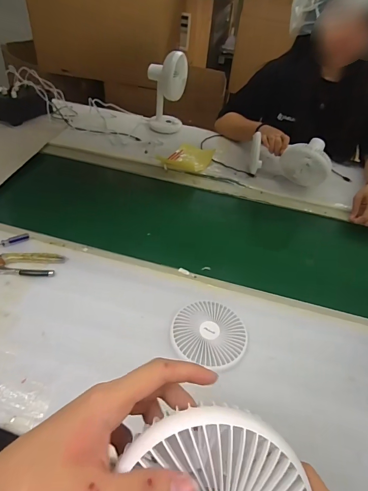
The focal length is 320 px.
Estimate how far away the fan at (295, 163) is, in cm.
87.7
